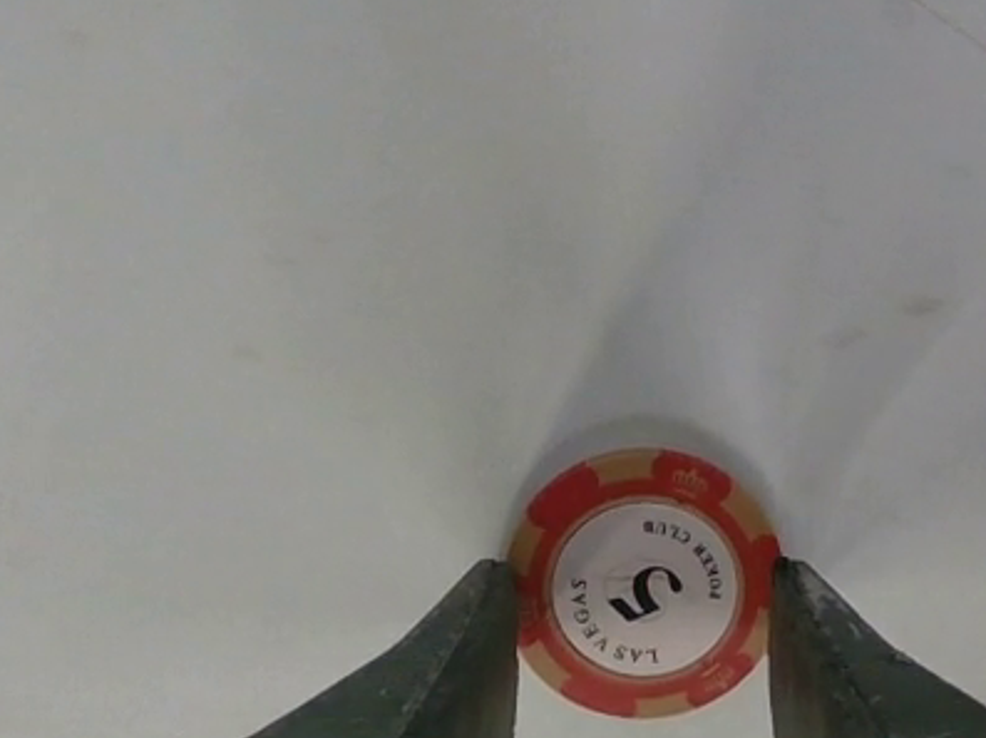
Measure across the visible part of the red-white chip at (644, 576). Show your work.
True size ≈ 3.8 cm
Endpoints: (644, 448), (644, 716)
Size in pixels = 716 - 448 = 268 px
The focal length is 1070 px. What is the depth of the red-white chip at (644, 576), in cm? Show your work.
Distance from the camera = focal length * true size / size in pixels = 1070 * 3.8 / 268 = 15.2 cm
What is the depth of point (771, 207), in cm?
13.9
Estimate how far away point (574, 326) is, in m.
0.142
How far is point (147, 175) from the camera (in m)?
0.135
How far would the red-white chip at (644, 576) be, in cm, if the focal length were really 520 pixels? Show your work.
Distance from the camera = focal length * true size / size in pixels = 520 * 3.8 / 268 = 7.4 cm
